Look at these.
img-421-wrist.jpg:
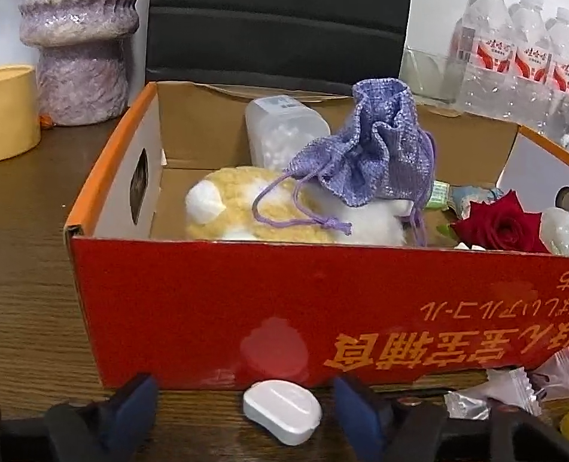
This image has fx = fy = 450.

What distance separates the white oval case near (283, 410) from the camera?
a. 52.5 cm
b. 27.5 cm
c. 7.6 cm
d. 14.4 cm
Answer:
d. 14.4 cm
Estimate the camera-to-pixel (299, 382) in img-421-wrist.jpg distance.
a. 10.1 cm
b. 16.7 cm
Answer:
b. 16.7 cm
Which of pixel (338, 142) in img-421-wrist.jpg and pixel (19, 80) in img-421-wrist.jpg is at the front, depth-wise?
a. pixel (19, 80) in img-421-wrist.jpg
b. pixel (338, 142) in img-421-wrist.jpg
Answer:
b. pixel (338, 142) in img-421-wrist.jpg
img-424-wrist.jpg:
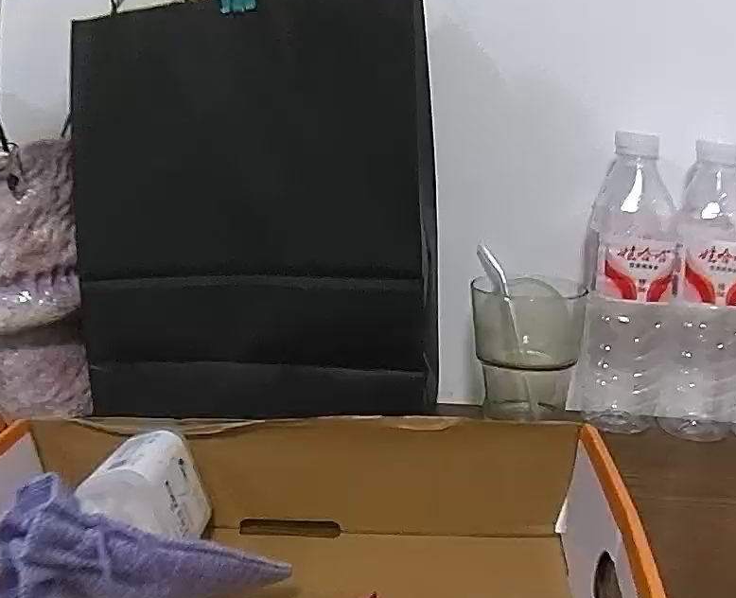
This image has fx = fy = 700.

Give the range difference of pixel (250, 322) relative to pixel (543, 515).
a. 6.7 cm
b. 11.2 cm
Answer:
b. 11.2 cm
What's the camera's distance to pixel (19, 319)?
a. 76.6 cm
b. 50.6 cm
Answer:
b. 50.6 cm
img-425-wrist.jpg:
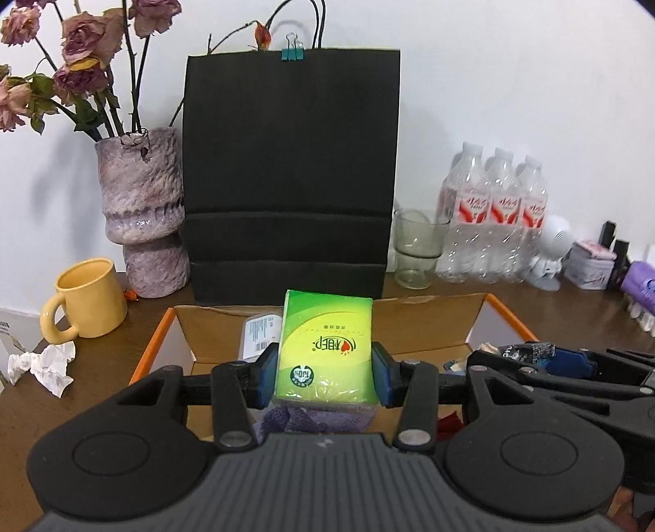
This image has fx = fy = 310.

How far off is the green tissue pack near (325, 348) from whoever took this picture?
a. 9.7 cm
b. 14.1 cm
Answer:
b. 14.1 cm
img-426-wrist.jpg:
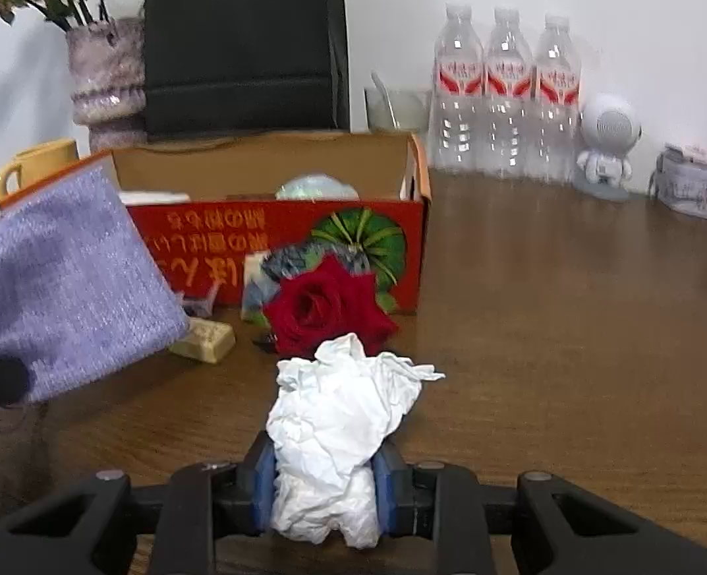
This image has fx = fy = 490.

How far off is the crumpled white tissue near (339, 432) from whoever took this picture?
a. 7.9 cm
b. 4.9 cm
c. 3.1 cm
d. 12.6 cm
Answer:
d. 12.6 cm
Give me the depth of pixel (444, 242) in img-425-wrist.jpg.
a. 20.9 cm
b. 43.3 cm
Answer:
b. 43.3 cm
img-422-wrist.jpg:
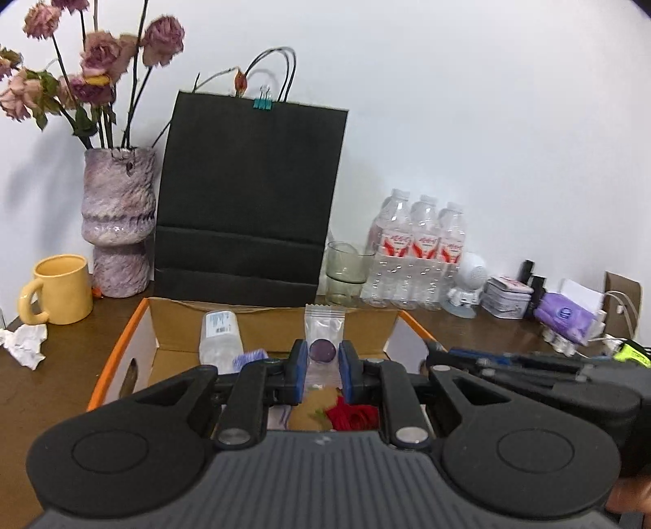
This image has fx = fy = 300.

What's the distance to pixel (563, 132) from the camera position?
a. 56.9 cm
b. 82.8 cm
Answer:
a. 56.9 cm
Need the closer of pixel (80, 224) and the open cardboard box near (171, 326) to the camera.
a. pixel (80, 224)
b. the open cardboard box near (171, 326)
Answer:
b. the open cardboard box near (171, 326)
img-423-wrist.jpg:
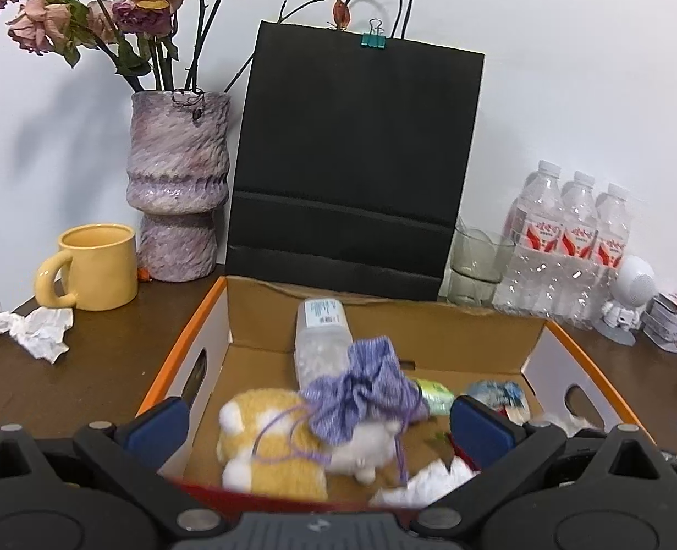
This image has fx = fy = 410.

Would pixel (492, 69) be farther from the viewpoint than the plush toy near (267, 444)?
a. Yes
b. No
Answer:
a. Yes
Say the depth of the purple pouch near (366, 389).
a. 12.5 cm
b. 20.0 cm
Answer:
b. 20.0 cm
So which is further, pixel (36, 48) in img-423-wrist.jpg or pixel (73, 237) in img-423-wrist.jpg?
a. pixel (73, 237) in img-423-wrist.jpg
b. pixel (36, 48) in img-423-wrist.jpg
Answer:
a. pixel (73, 237) in img-423-wrist.jpg
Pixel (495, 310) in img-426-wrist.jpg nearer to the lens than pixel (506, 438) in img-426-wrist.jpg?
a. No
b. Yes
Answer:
a. No
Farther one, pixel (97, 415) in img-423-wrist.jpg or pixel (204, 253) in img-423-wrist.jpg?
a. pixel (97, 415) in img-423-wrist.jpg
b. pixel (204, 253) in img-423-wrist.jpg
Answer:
b. pixel (204, 253) in img-423-wrist.jpg
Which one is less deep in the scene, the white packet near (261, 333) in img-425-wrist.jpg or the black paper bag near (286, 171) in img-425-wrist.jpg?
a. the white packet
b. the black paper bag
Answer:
a. the white packet
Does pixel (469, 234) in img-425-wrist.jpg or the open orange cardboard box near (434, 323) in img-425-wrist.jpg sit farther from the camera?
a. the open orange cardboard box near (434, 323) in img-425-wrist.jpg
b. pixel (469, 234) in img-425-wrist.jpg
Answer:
b. pixel (469, 234) in img-425-wrist.jpg
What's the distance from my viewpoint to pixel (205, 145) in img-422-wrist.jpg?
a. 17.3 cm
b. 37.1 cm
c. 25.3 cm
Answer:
b. 37.1 cm
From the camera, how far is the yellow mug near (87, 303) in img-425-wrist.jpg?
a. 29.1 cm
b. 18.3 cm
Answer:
a. 29.1 cm
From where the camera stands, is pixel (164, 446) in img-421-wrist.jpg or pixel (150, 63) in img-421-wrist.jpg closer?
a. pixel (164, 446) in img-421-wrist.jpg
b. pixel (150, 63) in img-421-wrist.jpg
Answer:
a. pixel (164, 446) in img-421-wrist.jpg
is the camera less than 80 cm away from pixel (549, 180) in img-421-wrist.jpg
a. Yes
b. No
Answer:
a. Yes
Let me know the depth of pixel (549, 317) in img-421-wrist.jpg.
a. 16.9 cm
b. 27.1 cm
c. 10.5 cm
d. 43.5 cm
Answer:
a. 16.9 cm
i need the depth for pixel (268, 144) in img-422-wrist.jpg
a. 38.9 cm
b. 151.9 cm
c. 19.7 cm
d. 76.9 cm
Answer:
a. 38.9 cm
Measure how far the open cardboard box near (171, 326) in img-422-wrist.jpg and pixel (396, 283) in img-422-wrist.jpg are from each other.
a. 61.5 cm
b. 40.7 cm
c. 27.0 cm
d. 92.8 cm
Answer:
b. 40.7 cm
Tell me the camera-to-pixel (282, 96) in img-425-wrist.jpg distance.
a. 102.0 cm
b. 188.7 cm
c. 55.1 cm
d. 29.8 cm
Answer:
d. 29.8 cm
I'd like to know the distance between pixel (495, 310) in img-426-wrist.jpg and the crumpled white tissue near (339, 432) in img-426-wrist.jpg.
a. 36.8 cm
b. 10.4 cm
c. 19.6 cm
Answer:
c. 19.6 cm
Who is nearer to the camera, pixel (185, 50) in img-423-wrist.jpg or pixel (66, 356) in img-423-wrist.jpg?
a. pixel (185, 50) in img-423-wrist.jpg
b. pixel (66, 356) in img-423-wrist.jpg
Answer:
b. pixel (66, 356) in img-423-wrist.jpg
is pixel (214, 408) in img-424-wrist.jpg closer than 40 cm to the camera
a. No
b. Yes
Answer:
a. No
